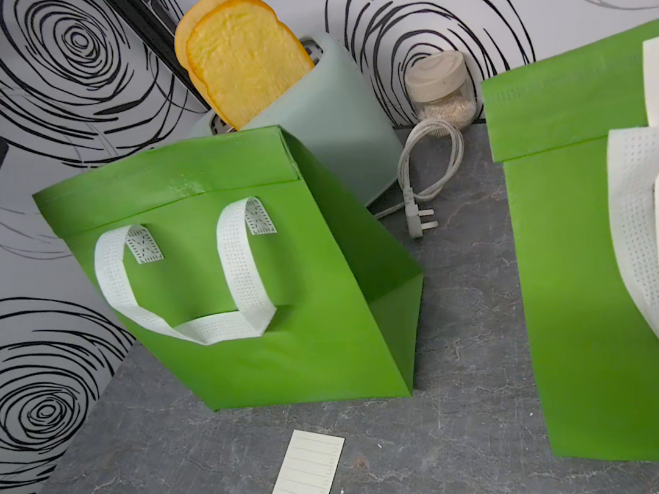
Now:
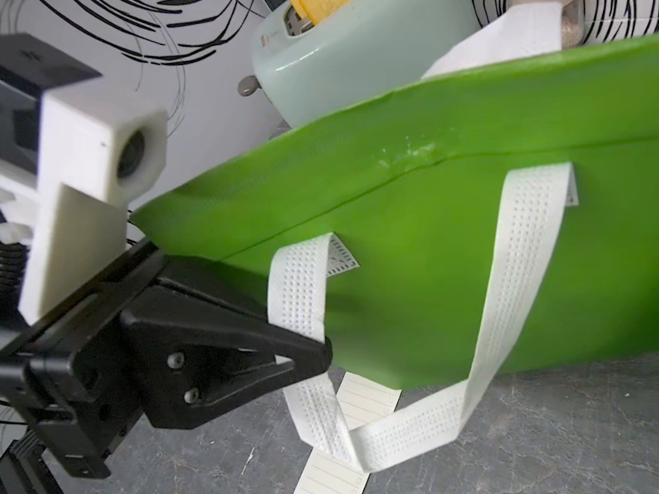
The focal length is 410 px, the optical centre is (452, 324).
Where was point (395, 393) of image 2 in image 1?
[338, 442]
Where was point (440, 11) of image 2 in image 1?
[345, 108]
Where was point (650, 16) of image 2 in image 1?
hidden
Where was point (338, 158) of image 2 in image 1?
moved
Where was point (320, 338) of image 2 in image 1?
moved
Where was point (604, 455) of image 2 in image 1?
[516, 469]
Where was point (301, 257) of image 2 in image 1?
moved
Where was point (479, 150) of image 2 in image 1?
moved
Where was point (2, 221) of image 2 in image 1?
moved
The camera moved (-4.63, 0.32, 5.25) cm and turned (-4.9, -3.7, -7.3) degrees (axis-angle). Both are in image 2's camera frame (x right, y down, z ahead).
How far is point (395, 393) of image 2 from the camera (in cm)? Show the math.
Same point in image 1: (338, 442)
Lens distortion: small, but non-square pixels can throw off triangulation
Estimated depth ≈ 37.9 cm
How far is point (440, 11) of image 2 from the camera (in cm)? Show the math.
Same point in image 1: (345, 108)
Lens distortion: small, but non-square pixels can throw off triangulation
Estimated depth ≈ 38.9 cm
